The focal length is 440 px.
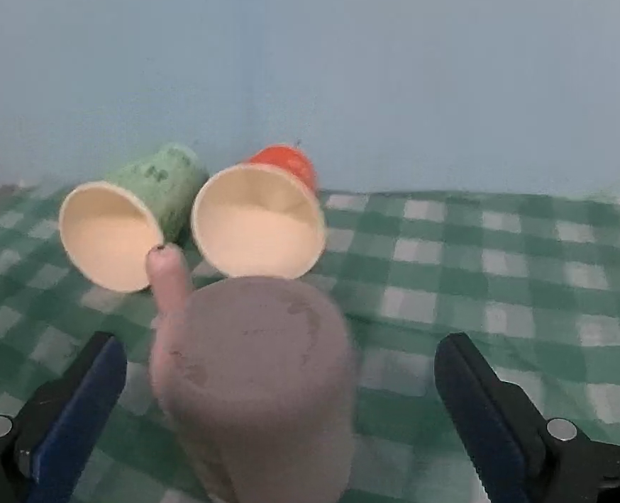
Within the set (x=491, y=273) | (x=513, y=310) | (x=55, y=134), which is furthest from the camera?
(x=55, y=134)

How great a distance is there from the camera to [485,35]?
11.69 inches

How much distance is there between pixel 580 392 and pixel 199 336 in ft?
0.688

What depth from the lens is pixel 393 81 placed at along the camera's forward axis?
1.107ft

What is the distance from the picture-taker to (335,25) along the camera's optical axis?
0.318 meters

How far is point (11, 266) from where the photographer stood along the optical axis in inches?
13.14

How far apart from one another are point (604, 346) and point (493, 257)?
0.112m

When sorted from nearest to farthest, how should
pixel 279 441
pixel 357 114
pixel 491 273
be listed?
pixel 279 441 → pixel 491 273 → pixel 357 114

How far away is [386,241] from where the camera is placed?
1.108 feet

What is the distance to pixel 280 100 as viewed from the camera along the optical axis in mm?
367

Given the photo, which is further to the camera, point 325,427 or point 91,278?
point 91,278

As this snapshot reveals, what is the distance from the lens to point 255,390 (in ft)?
0.393

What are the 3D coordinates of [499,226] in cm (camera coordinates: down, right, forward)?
(-1.9, 15.8, 34.2)

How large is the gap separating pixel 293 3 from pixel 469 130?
0.595ft

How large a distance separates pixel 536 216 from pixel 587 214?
55 mm

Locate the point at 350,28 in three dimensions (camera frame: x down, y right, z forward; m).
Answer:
(-0.177, 0.035, 0.318)

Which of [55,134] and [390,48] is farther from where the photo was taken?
[55,134]

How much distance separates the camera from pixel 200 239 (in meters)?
0.292

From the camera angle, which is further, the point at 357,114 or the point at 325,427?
the point at 357,114

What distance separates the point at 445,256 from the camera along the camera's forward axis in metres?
0.318

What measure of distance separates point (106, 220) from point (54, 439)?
281 mm

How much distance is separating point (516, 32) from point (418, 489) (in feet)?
1.062

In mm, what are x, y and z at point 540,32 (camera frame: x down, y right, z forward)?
(-170, 188, 284)
